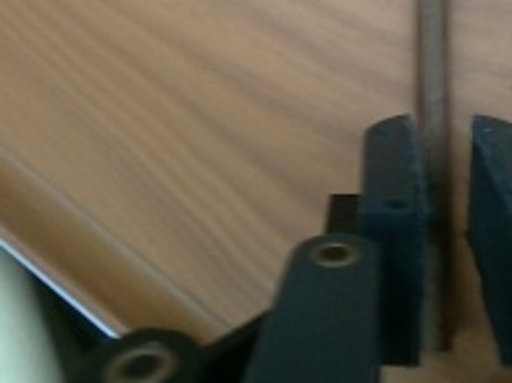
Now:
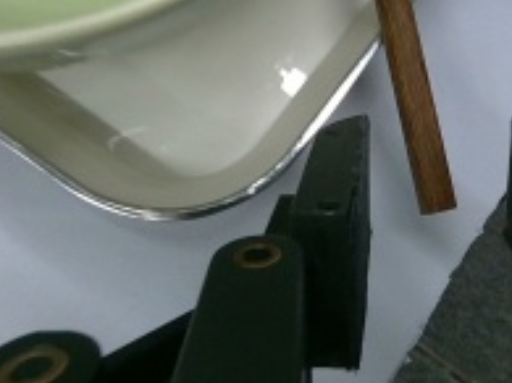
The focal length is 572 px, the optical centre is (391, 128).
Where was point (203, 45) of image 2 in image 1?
out of view
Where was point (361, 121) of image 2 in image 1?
on the gripper
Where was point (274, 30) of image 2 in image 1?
out of view
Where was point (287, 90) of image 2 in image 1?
out of view
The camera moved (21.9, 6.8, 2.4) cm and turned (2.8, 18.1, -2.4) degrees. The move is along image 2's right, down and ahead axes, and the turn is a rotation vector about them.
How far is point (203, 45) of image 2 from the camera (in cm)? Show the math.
In image 1: out of view, so can't triangulate
Estimated depth ~ 13.2 cm
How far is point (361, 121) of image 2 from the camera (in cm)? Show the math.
In image 1: it moves with the camera, so can't triangulate
Estimated depth ~ 10.5 cm
